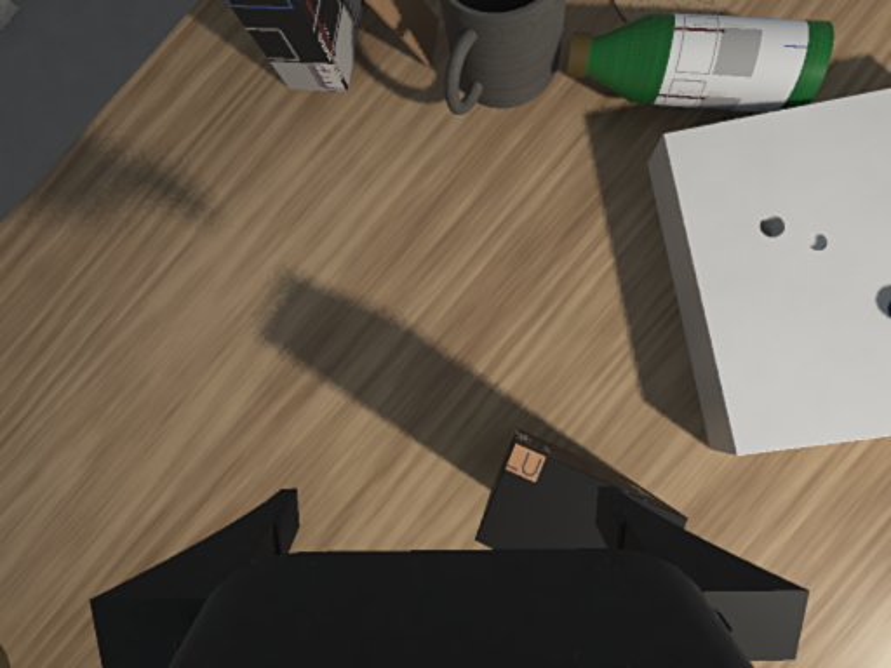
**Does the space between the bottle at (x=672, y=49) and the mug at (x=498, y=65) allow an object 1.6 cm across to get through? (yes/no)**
No.

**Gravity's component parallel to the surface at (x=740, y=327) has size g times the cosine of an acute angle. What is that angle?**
Roughly 90 degrees.

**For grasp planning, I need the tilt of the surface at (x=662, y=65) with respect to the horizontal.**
Roughly 42 degrees.

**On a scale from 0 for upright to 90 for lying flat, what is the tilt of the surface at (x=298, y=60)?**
Roughly 0 degrees.

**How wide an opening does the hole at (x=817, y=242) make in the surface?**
Roughly 1.1 cm.

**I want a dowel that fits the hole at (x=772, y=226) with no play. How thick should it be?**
Roughly 1.5 cm.

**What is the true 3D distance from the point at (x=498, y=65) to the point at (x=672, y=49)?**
Roughly 11.6 cm.

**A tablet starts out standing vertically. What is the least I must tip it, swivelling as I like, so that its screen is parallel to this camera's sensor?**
Roughly 79 degrees.

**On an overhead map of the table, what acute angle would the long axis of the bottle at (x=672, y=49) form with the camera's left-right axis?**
Roughly 10 degrees.

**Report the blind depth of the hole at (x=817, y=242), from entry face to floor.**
Roughly 0.4 cm.

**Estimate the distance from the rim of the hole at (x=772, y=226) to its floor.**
Roughly 1.7 cm.

